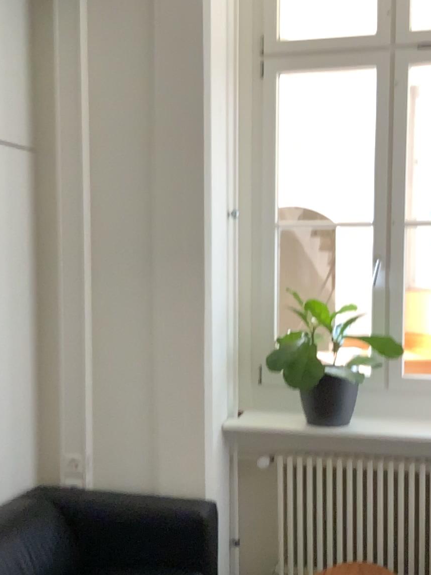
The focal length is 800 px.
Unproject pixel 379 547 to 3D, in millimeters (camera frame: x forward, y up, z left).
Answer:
(3646, -1191, -753)

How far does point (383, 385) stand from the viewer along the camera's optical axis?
12.3 ft

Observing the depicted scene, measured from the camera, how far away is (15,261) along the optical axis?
11.5 ft

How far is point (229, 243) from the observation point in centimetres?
394

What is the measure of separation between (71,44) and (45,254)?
920mm

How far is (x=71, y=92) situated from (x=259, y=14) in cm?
103

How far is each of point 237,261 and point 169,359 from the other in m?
0.71

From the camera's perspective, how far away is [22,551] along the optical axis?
9.21ft

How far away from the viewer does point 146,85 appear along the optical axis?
3.51m

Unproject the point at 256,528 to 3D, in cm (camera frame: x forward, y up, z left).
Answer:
(385, -116, -19)

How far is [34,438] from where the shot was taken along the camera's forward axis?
142 inches

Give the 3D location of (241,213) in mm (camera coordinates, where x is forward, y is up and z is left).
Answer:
(3951, 365, -125)

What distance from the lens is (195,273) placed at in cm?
345

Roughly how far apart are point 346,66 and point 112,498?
224 centimetres

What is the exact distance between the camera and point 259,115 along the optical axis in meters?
3.95

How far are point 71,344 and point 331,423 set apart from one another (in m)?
1.22

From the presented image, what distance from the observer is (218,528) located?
393cm
